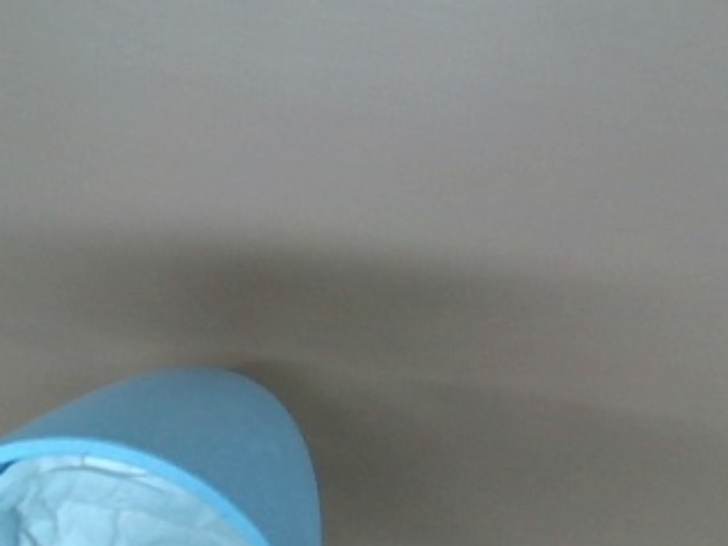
the point at <487, 19> depth from viewpoint (millimetres): 275
camera range to the point at <400, 174> (millimetres): 283
the point at <297, 138> depth value (millimetres): 279
Euclidean distance the point at <432, 444> to the point at <106, 378> (millimetres): 111
depth to the point at <530, 193> (millimetres): 286
